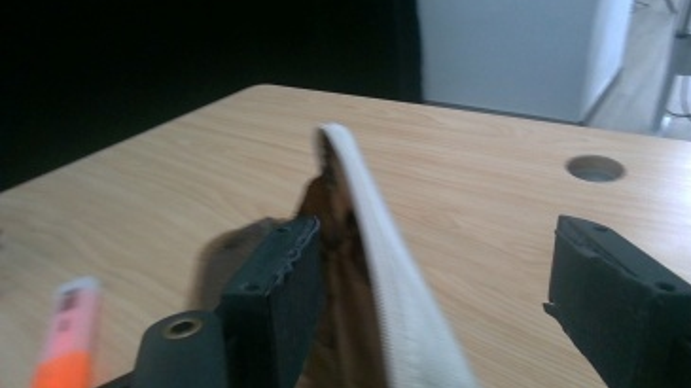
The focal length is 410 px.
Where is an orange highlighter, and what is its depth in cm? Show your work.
Location: (63, 377)
Edge pixels: (46, 342), (92, 354)
Apparent size = √((92 − 46)² + (354 − 342)²) = 48 px
True size ≈ 2.8 cm
Distance = focal length × true size ÷ apparent size = 410 × 2.8 ÷ 48 = 23.9 cm
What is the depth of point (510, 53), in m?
1.746
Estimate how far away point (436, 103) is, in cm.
201.0
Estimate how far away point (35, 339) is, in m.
0.269
